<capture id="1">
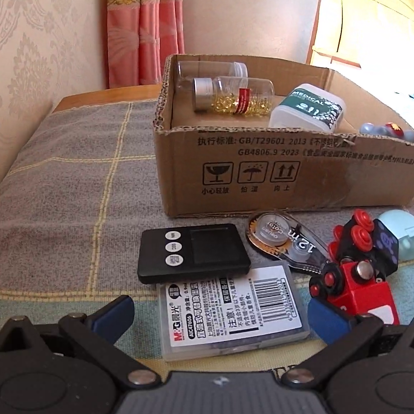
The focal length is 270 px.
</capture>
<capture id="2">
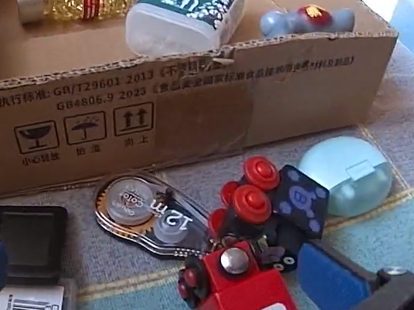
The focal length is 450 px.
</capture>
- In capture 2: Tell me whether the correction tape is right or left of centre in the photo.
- Left.
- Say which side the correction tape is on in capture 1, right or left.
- Right.
